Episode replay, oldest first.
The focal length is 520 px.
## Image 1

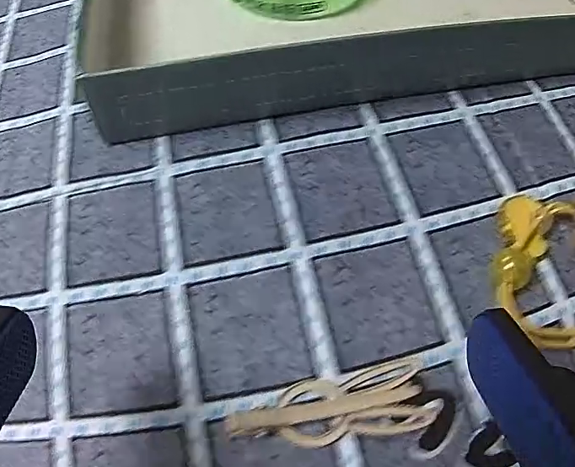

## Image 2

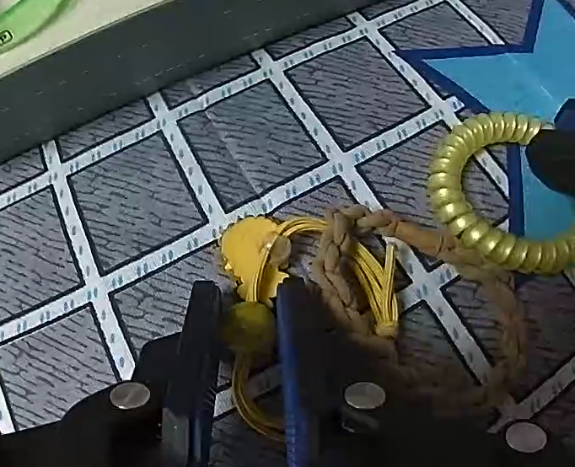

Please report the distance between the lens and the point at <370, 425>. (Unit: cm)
7.6
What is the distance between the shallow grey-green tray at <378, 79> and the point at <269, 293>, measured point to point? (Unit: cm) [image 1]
9.0
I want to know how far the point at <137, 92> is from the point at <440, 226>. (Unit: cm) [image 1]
11.3
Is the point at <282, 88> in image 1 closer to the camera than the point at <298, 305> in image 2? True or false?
False.
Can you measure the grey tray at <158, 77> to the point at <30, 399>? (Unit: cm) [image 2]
10.8
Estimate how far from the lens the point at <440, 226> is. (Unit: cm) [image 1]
17.0
